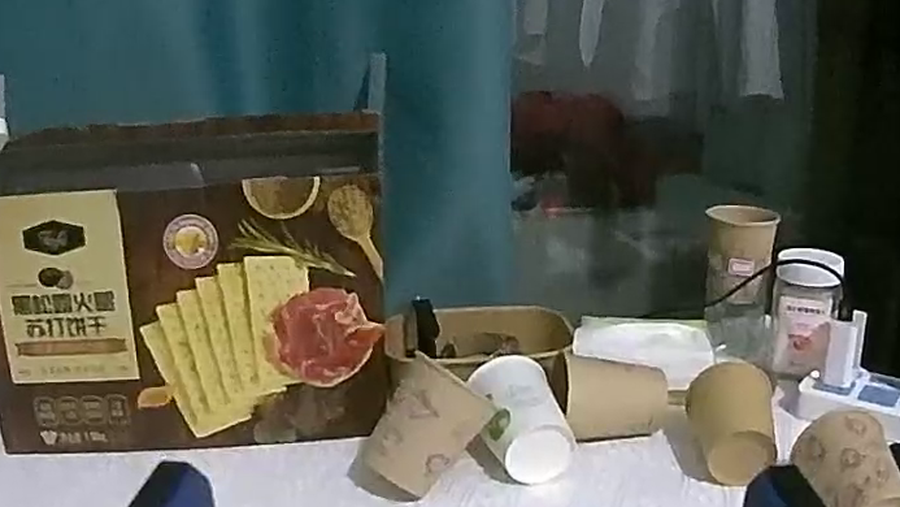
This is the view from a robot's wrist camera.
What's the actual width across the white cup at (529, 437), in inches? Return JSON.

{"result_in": 2.4}

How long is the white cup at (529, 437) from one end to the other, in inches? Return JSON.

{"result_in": 4.0}

